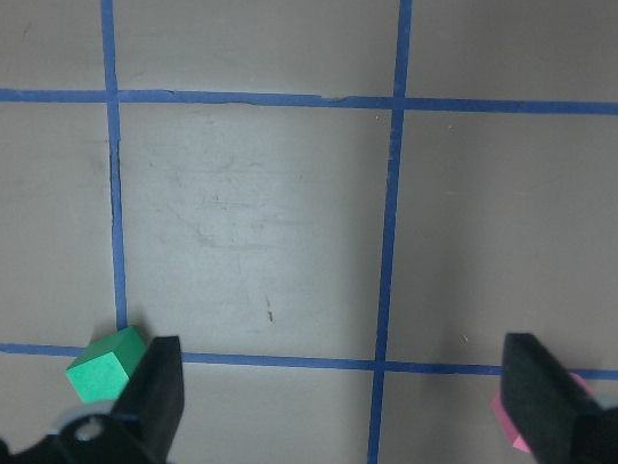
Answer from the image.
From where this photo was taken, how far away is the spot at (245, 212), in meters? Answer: 0.458
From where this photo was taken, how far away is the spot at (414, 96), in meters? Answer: 0.437
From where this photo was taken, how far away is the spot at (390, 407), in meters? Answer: 0.492
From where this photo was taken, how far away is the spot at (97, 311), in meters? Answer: 0.479
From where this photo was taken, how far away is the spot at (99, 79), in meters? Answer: 0.438
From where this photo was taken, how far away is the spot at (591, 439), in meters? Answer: 0.104
